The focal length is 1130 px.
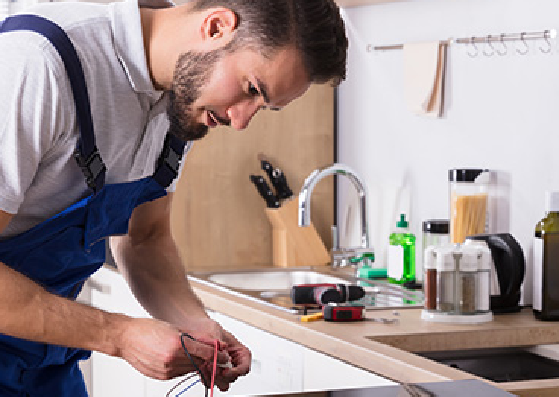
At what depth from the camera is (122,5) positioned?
163cm

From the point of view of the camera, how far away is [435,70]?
2.93m

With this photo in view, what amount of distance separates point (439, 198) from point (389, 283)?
262 mm

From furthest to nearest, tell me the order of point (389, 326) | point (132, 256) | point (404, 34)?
point (404, 34) → point (389, 326) → point (132, 256)

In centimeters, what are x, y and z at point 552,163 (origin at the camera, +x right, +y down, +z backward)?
(62, -8, -254)

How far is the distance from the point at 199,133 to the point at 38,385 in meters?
0.48

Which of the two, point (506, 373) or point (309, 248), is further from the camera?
point (309, 248)

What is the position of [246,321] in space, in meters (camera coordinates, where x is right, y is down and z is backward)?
(-0.08, 0.29, -2.66)

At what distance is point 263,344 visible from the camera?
2.57 m

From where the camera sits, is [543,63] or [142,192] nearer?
[142,192]

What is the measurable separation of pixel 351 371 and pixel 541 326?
467 mm

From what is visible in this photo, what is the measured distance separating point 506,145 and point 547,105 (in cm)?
18

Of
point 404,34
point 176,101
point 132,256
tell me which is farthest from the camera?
point 404,34

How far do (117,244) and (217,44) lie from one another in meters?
0.59

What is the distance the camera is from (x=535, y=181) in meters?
2.60

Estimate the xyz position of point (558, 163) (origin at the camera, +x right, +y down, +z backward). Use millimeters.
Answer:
(624, -78, -2524)

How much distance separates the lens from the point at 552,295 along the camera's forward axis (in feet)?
7.91

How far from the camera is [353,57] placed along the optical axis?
3.46 meters

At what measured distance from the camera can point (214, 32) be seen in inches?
61.4

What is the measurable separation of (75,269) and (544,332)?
1.06 metres

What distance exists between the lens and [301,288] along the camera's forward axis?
263 cm

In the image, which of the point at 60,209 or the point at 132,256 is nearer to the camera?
the point at 60,209

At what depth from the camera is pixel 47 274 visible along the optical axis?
1737 millimetres
